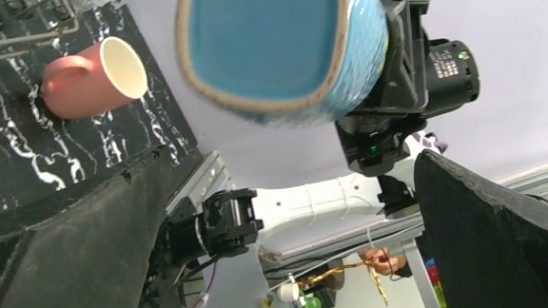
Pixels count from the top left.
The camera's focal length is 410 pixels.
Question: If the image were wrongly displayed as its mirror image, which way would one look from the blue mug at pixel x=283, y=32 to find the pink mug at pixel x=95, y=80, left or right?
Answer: right

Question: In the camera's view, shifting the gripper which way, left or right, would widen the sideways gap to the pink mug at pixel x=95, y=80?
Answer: right

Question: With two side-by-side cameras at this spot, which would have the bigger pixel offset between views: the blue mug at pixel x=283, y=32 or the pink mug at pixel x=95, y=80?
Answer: the blue mug

